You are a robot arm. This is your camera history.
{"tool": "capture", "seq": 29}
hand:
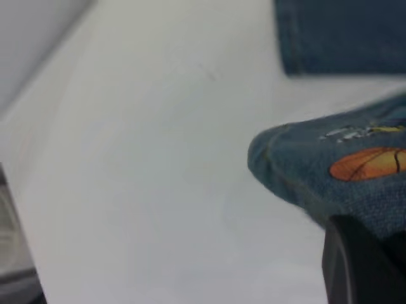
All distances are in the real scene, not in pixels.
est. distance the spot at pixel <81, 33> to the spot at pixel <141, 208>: 9 inches
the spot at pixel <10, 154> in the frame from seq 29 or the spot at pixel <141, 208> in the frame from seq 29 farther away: the spot at pixel <10, 154> in the frame from seq 29
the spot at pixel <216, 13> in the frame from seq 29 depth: 15 inches
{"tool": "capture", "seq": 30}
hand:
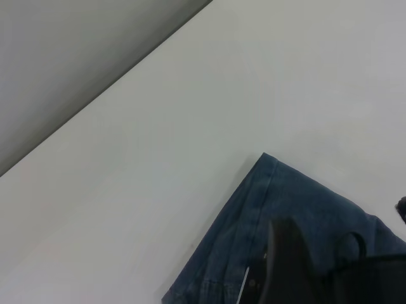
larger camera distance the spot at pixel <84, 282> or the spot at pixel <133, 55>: the spot at pixel <133, 55>
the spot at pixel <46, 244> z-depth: 17 inches
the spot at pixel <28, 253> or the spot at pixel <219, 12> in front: the spot at pixel <28, 253>
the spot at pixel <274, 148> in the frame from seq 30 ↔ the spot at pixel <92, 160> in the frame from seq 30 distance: 9 inches
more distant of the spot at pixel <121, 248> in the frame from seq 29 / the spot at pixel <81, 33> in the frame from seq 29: the spot at pixel <81, 33> in the frame from seq 29
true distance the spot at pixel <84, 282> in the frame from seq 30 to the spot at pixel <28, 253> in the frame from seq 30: 3 inches
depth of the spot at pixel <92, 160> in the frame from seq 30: 19 inches
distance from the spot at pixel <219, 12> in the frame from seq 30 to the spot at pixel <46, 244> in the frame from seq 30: 15 inches
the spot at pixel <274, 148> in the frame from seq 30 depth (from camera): 17 inches
